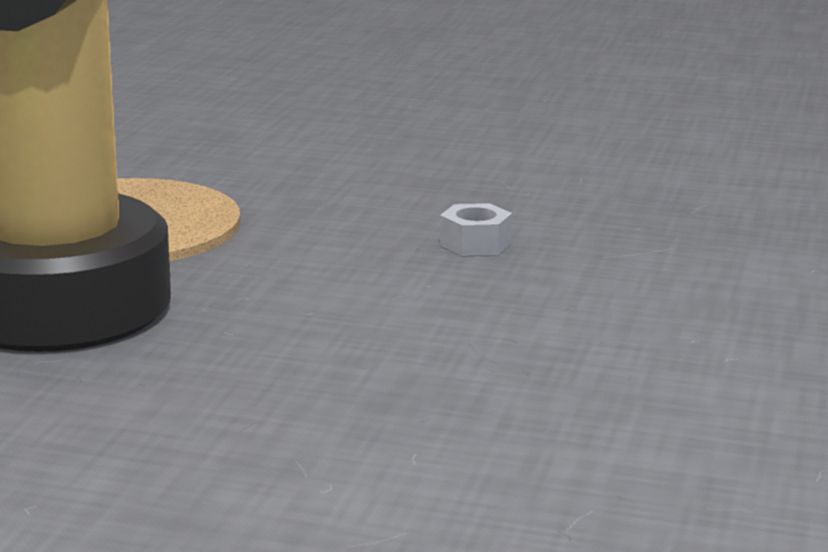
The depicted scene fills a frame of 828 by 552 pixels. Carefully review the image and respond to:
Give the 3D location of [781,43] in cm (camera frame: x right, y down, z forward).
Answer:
(21.9, -13.8, 105.6)

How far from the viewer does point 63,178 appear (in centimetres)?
62.2

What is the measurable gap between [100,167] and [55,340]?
0.207 feet

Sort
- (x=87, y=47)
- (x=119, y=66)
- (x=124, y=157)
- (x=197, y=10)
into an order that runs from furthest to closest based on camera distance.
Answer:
(x=197, y=10) → (x=119, y=66) → (x=124, y=157) → (x=87, y=47)

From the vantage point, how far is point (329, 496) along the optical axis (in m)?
0.532

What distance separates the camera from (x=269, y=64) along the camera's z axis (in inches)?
39.37

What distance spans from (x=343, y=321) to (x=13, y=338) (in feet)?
0.392

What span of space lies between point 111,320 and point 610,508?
20.2cm

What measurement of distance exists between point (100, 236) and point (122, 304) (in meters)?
0.026

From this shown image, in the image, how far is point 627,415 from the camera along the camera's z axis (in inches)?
23.04

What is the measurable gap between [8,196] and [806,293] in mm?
303

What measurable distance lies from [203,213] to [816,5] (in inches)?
21.64

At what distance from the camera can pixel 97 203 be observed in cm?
63.3

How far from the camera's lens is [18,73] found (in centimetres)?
60.6

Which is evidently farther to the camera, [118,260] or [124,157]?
[124,157]

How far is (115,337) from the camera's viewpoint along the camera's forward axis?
63.5cm

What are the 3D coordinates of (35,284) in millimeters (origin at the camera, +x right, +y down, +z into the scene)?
(-131, 3, 615)

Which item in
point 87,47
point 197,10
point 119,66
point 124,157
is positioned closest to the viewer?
point 87,47

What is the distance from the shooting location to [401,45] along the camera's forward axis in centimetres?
104.3

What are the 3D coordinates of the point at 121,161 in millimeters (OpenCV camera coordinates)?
(-137, -54, 832)

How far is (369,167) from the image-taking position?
2.714 feet

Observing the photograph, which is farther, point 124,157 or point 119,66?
point 119,66
